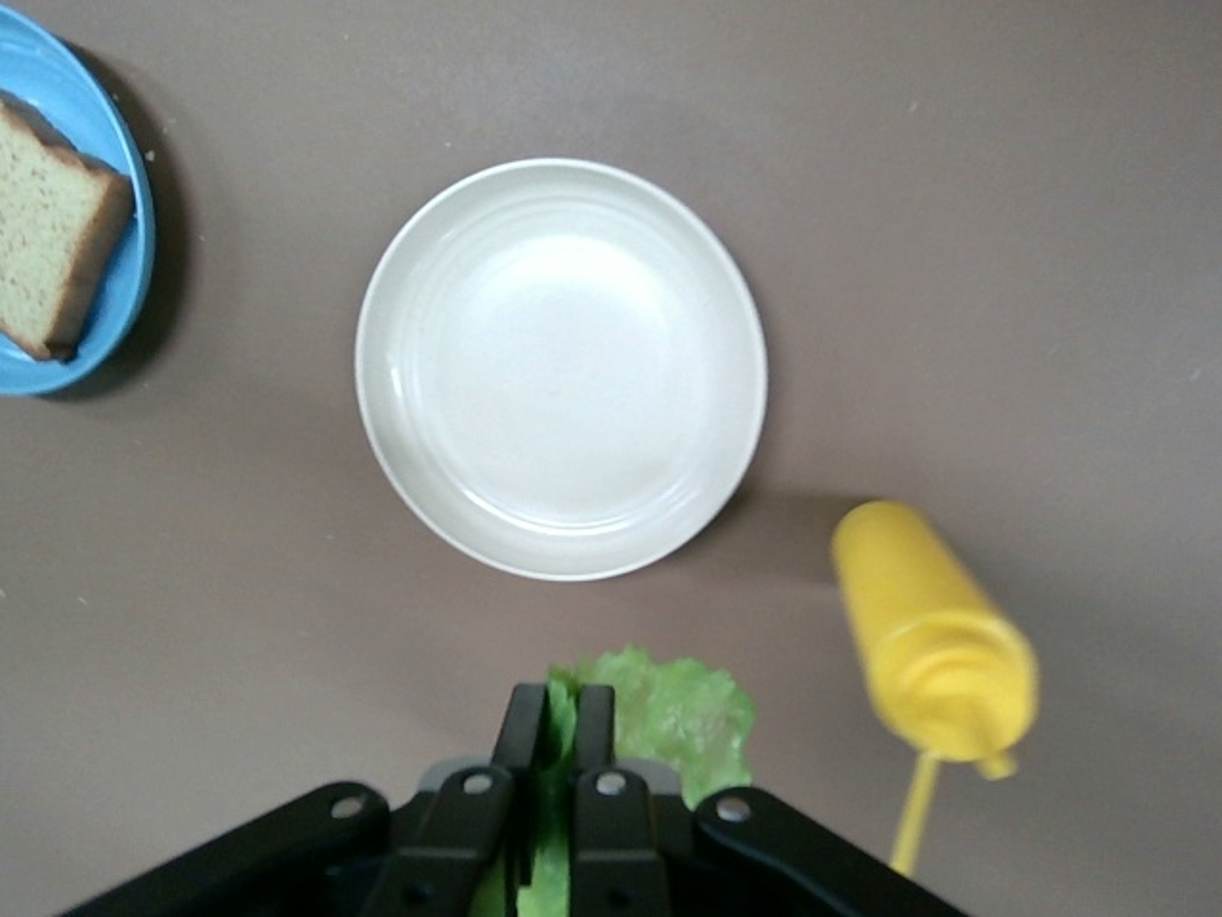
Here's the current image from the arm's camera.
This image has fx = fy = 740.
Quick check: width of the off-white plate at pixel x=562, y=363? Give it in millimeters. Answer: 197 millimetres.
